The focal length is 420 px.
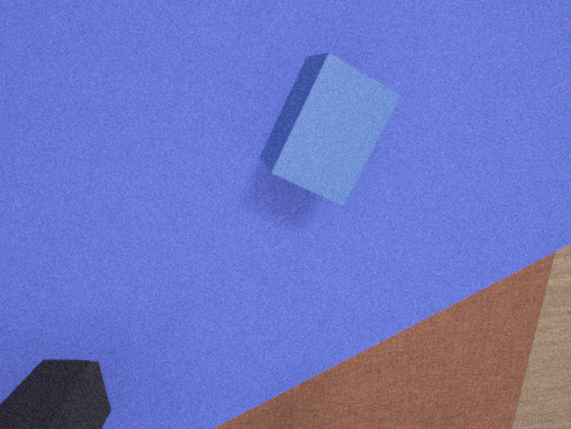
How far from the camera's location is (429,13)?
0.186m

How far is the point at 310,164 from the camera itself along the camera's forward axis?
6.35 inches

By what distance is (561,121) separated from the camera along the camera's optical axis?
21.4cm

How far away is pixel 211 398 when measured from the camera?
22.8cm

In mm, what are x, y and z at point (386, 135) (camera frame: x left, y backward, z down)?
(-49, -200, -38)

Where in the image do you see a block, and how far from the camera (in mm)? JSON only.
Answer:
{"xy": [328, 126], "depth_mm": 158}

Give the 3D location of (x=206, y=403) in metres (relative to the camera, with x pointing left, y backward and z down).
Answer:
(0.042, -0.229, 0.102)

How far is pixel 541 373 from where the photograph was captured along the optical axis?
158.3cm

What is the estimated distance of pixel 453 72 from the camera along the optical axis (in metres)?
0.196

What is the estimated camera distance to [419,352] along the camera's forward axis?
0.247m

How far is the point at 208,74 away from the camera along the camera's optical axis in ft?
0.587

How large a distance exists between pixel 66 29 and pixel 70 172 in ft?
0.178
